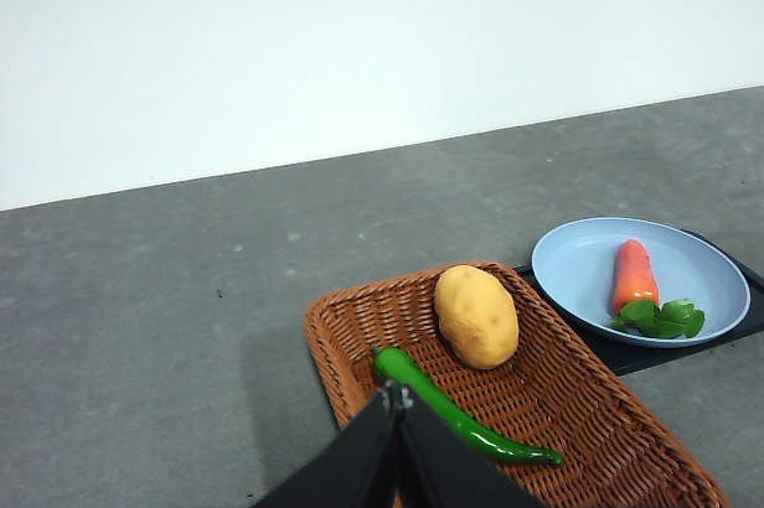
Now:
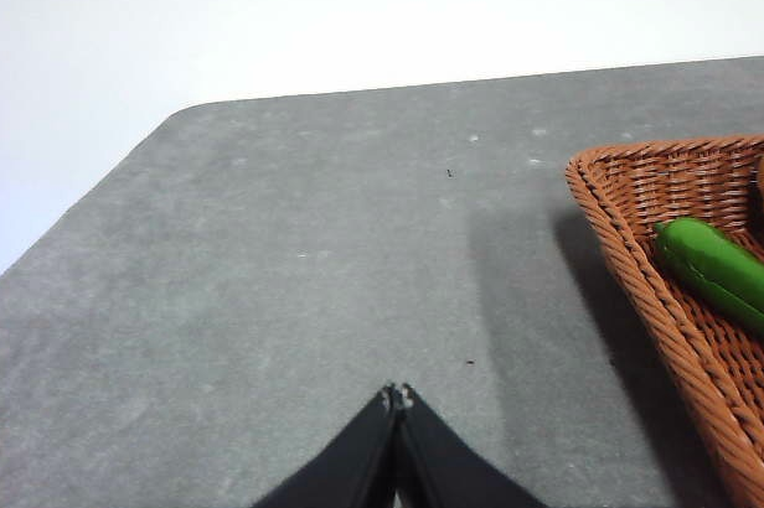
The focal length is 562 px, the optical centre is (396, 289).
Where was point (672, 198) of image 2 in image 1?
[385, 322]
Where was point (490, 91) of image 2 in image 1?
[249, 187]
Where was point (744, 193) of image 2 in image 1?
[431, 311]
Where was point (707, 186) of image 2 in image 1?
[406, 310]
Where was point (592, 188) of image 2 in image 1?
[321, 341]
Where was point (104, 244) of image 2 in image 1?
out of view
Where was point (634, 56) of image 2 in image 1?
[366, 143]
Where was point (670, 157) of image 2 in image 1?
[378, 295]
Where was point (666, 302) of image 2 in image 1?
hidden
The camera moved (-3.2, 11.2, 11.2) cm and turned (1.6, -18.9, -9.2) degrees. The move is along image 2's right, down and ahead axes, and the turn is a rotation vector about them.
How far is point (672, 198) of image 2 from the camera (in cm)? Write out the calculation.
Match in image 1: (385, 322)
Lens distortion: small
Without the rotation = (385, 322) rotated by (-1.6, 18.9, 9.2) degrees = (569, 353)
Shift in y = 353 - 198 = 155 px
Pixels from centre = 353 - 289 = 64 px
Depth = (focal length × move down - pixels from centre × move ahead) / shift = (562 × 11.2 - 64 × 11.2) / 155 = (6294.4 - 716.8) / 155 = 5577.6 / 155 = 36.0 cm
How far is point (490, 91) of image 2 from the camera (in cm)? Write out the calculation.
Match in image 1: (249, 187)
Lens distortion: small
Without the rotation = (249, 187) rotated by (-1.6, 18.9, 9.2) degrees = (453, 199)
Shift in y = 199 - 91 = 108 px
Pixels from centre = 199 - 289 = -90 px
Depth = (focal length × move down - pixels from centre × move ahead) / shift = (562 × 11.2 - (-90) × 11.2) / 108 = (6294.4 - (-1008)) / 108 = 7302.4 / 108 = 67.6 cm
